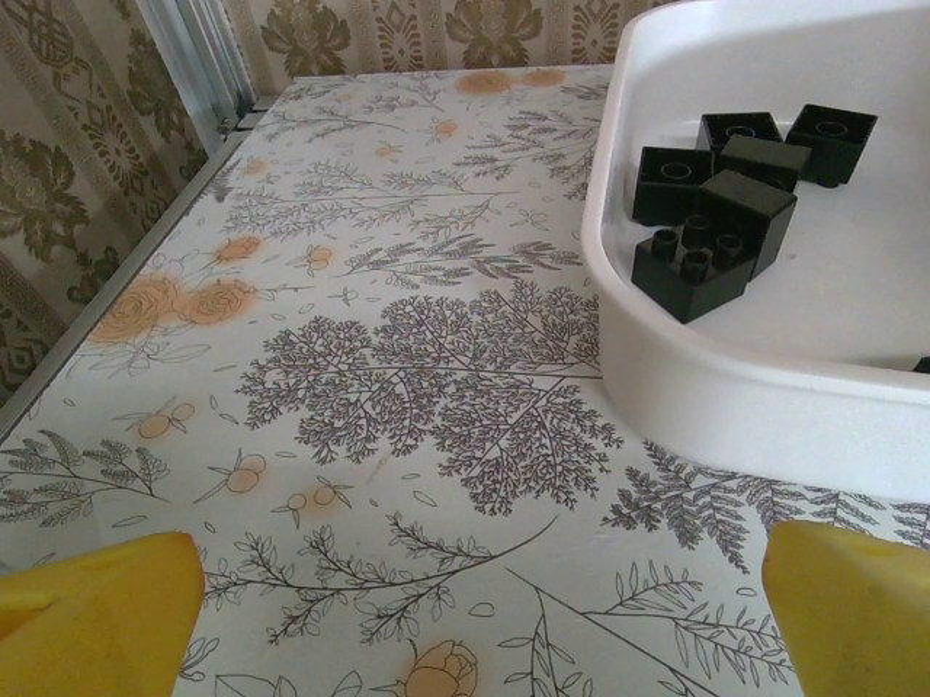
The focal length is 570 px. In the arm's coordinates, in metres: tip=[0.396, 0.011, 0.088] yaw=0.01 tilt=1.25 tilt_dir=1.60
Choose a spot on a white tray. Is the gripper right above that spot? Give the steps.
White tray: at (789, 384)
Spot straight below the gripper: (503, 681)
Error right in the picture ≈ 0.067 m
Error up in the picture ≈ 0.038 m
Picture right, in the arm's axes = (cos(yaw), sin(yaw)) = (cos(0.01), sin(0.01)) = (1.000, 0.010)
Picture up, in the arm's axes = (-sin(yaw), cos(yaw)) = (-0.010, 1.000)
Move = error right × picture right + error up × picture up = 0.067 × (1.000, 0.010) + 0.038 × (-0.010, 1.000) = (0.067, 0.039) m
Goal = tip + move = (0.396, 0.011) + (0.067, 0.039) = (0.463, 0.050) m
Length of the move = √(0.067² + 0.039²) = 0.078 m
Lined up (within 0.02 m)? 0.078 ≥ 0.02, so no
